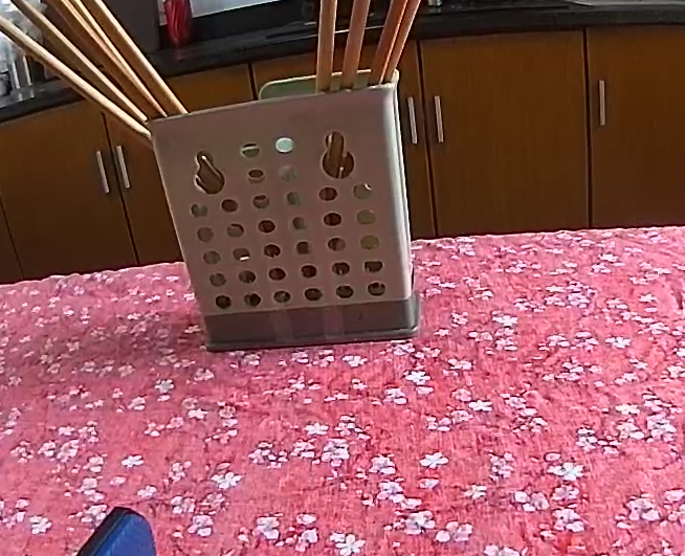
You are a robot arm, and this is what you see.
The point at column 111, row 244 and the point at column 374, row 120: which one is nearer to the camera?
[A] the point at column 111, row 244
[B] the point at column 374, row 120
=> B
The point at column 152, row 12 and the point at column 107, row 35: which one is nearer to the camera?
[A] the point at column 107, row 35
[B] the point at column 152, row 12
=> A
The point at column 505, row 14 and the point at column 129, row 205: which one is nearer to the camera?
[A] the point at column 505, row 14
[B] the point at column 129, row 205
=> A
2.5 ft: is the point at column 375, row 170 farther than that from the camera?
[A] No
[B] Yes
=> A
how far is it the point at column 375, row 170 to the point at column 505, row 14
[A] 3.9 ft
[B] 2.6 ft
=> A
